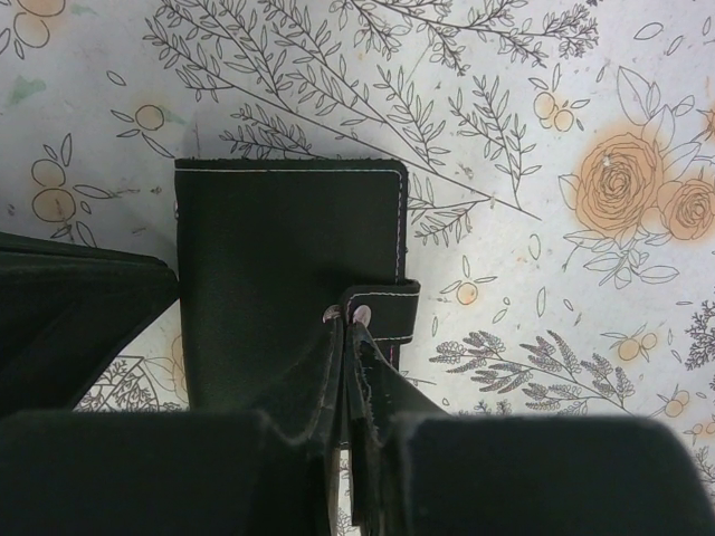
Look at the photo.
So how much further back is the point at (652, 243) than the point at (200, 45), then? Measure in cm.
About 6.0 centimetres.
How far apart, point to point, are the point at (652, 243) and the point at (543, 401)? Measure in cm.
About 8.4 centimetres.
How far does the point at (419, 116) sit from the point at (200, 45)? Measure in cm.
About 7.7 centimetres.
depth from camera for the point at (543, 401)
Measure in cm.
About 21.9 centimetres.
